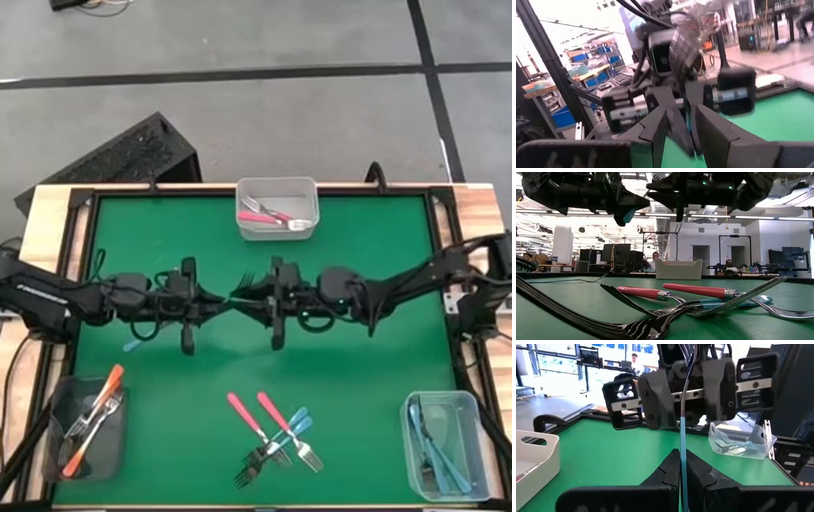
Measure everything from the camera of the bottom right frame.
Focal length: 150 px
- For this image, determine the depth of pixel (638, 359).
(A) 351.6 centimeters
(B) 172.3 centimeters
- (A) 351.6 centimeters
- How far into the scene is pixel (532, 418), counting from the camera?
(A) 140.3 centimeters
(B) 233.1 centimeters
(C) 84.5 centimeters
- (B) 233.1 centimeters
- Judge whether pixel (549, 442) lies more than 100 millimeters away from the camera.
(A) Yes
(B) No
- (A) Yes
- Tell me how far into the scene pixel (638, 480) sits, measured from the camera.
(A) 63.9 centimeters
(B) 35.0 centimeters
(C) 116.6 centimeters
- (B) 35.0 centimeters
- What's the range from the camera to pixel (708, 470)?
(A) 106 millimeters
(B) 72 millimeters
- (B) 72 millimeters
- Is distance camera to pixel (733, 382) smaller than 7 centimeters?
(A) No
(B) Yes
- (A) No
